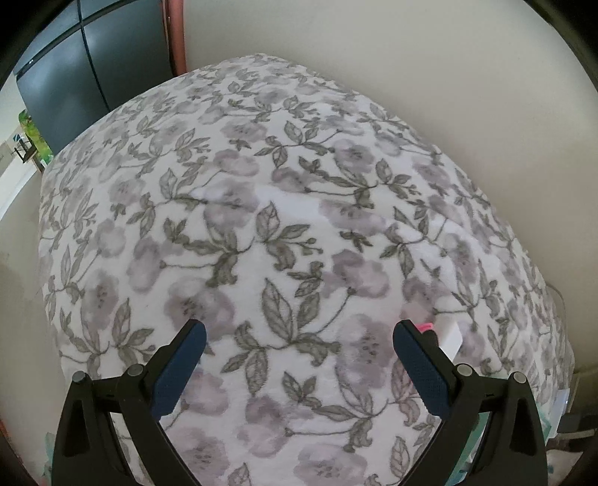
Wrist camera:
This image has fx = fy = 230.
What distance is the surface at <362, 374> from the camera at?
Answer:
191 millimetres
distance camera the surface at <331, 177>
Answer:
280 millimetres
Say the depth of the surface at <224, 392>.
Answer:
172 millimetres
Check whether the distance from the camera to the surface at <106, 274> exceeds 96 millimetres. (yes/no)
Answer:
yes
